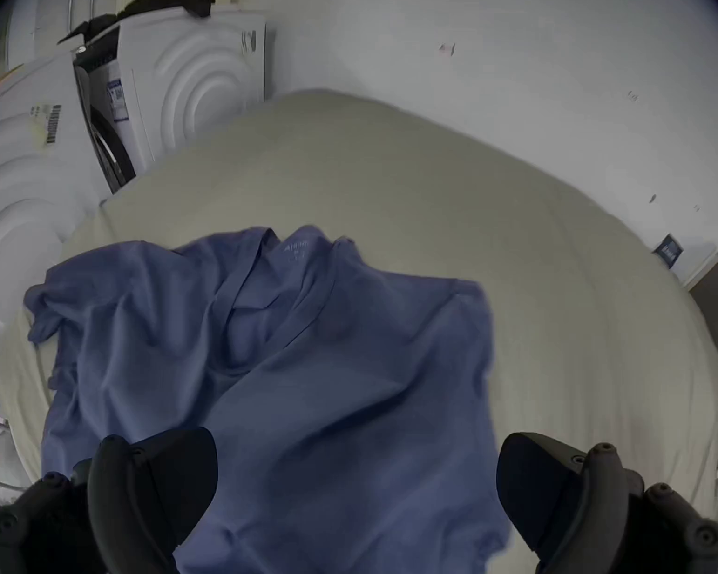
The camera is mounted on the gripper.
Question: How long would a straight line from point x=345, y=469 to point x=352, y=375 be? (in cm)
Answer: roughly 7.0 centimeters

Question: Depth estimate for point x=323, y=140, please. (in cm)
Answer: Point x=323, y=140 sits about 44.2 centimeters away.

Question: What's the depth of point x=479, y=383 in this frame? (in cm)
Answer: Estimated at 20.4 centimeters.

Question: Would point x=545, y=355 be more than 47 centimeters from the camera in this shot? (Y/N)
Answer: N

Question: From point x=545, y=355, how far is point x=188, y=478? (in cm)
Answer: Looks like 31.5 centimeters.

